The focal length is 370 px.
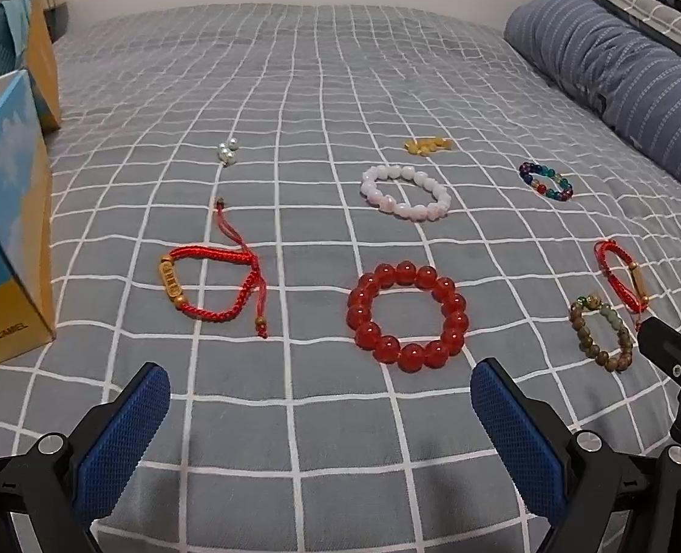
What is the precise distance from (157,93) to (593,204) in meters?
0.608

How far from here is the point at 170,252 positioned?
224 mm

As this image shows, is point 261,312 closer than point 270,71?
Yes

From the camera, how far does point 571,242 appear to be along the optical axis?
0.276 metres

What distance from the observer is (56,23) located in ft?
2.602

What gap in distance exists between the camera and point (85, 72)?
60.1 centimetres

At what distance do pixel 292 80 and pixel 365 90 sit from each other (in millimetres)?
120

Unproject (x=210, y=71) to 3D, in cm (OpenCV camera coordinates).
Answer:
(-22.7, -36.3, 56.2)

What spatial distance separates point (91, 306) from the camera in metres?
0.188

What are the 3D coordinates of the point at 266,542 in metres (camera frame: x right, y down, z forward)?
(-0.028, 0.107, 0.120)

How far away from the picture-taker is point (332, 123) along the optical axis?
1.307ft

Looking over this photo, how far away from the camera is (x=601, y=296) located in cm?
23.8

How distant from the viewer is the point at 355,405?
16.9 centimetres

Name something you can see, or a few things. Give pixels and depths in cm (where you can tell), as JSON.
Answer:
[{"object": "red bead bracelet", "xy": [407, 315]}, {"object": "bed", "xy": [322, 78], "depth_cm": 55.2}]

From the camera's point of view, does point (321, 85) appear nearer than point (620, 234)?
No

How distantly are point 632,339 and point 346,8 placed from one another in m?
1.116

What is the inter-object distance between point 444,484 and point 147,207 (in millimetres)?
263

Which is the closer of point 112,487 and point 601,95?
point 112,487
